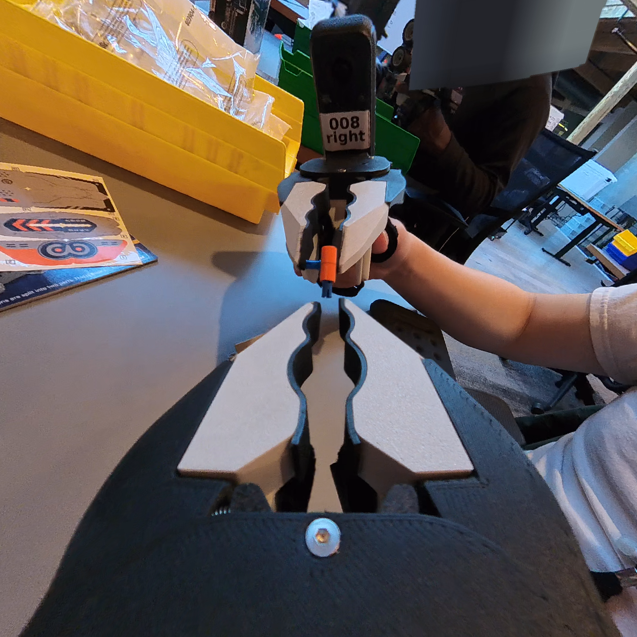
In camera coordinates, the yellow bin at pixel (149, 128) has a depth of 0.31 m.
Along the camera's viewing axis, the grey table at pixel (92, 359) is 0.20 m out.
Depth comparison of pixel (378, 194) and pixel (32, 198): the farther is pixel (32, 198).
The range from the camera to pixel (266, 99) is 0.42 m.
The scene depth at pixel (163, 439) is 0.07 m.
Comparing how far pixel (209, 622) and pixel (478, 195) are from the camera, the nearer is pixel (209, 622).
Relative to the camera, pixel (434, 419) sits at a depth of 0.07 m.
distance from the grey table at pixel (92, 359) to the yellow bin at pixel (149, 128) is roughly 0.24 m
